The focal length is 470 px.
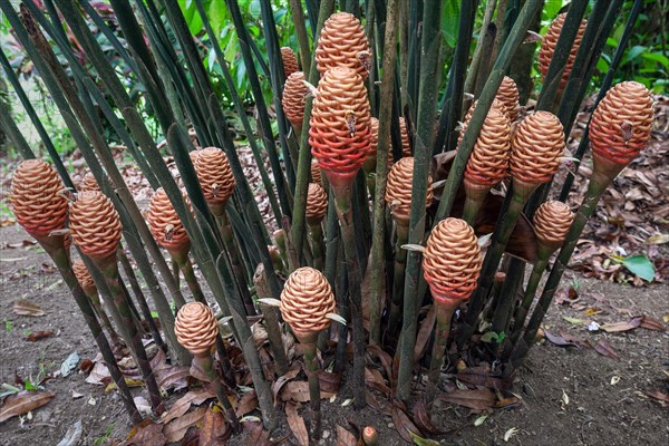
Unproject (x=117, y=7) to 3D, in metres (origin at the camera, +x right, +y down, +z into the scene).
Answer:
(-0.32, -0.32, 0.69)

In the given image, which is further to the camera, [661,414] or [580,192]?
[580,192]

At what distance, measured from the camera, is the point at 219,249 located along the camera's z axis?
1.01 metres

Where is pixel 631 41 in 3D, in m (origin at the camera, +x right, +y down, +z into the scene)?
(2.54, -1.55, 4.02)

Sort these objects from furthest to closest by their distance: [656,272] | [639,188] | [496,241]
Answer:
1. [639,188]
2. [656,272]
3. [496,241]

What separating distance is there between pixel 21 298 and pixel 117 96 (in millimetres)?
1856

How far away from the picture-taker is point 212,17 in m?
2.04

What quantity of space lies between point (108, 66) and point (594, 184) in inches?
37.7

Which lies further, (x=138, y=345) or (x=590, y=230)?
(x=590, y=230)

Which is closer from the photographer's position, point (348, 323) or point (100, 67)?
point (100, 67)

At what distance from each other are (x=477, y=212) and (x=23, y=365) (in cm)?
163

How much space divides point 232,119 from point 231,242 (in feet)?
9.89

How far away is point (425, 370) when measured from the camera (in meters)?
1.31

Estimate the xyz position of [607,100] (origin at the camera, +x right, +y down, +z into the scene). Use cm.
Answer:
(50, -22, 86)

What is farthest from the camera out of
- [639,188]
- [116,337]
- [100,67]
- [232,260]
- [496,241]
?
[639,188]

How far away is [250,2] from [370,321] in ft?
6.05

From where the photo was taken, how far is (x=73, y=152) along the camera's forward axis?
5.21 meters

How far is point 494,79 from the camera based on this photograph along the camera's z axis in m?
0.81

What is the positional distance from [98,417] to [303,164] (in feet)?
3.28

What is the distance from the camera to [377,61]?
1242 millimetres

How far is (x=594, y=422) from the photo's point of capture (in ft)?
4.25

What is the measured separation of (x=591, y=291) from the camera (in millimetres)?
2137

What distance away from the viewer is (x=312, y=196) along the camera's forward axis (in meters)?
1.13
